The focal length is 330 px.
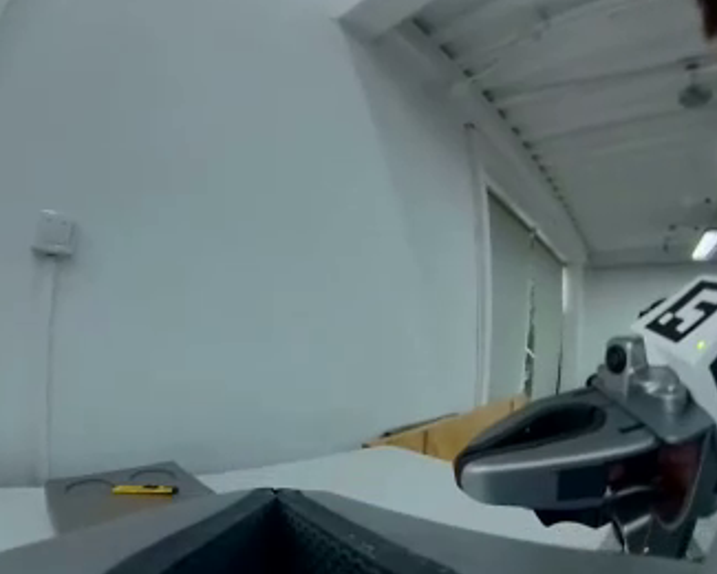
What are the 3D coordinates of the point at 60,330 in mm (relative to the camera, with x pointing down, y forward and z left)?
(72, 482, 580)

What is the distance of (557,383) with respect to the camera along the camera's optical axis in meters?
4.31

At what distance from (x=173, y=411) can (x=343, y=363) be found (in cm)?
55.6

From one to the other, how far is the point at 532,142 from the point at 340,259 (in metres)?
2.29

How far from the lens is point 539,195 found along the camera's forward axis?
2.98 metres

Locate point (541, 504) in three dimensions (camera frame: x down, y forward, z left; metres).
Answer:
(0.104, 0.146, -0.099)

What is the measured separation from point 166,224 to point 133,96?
34.2 centimetres

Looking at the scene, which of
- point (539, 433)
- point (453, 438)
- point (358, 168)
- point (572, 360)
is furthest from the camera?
point (572, 360)

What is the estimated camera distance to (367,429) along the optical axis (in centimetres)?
111.1

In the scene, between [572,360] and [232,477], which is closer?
[232,477]

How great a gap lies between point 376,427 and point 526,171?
2338 mm

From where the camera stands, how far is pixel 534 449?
0.534ft

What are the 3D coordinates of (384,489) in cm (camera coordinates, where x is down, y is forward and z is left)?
(40.3, 61.2, -7.1)

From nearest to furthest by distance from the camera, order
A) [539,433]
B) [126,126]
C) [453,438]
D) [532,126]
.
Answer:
[539,433]
[126,126]
[453,438]
[532,126]

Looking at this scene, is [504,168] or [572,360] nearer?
[504,168]

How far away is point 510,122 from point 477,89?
475 millimetres

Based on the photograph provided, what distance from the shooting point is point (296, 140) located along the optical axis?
100.0cm

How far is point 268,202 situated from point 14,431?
83.4 centimetres

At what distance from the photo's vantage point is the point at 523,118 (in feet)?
7.42

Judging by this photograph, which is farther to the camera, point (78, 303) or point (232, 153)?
point (232, 153)

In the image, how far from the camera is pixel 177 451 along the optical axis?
627 mm

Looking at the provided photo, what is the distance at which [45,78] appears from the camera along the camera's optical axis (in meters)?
0.48

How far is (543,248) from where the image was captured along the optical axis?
3950 mm
